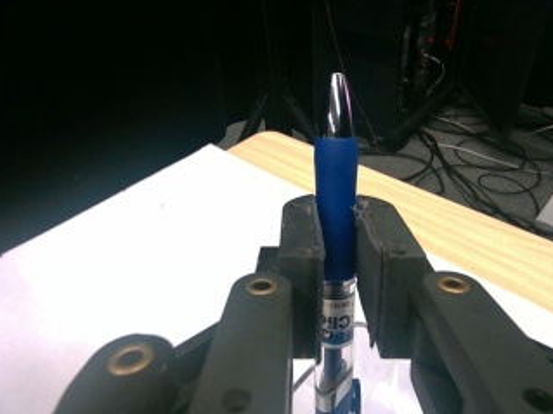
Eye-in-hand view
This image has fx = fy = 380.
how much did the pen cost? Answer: Can't tell from the photo
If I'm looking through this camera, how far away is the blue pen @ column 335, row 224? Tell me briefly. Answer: Around 10.0 cm.
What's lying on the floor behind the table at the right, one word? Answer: Cables
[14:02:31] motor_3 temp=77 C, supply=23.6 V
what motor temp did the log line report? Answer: 77 C
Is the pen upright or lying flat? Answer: The pen is upright with its tip pointing up.
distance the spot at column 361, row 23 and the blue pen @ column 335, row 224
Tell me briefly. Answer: Approximately 130.8 cm.
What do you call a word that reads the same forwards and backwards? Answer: It's called a palindrome.
